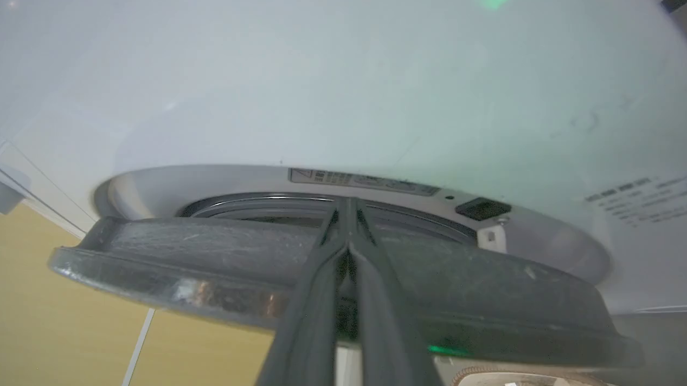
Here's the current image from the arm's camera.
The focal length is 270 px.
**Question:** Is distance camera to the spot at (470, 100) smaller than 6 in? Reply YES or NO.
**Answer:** YES

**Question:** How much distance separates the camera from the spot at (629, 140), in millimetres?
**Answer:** 77 mm

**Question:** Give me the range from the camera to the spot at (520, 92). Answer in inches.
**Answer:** 2.7 in

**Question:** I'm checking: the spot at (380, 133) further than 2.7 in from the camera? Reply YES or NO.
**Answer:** YES

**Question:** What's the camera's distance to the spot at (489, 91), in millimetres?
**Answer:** 70 mm

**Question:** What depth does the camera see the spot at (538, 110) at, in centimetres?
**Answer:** 7.3 cm

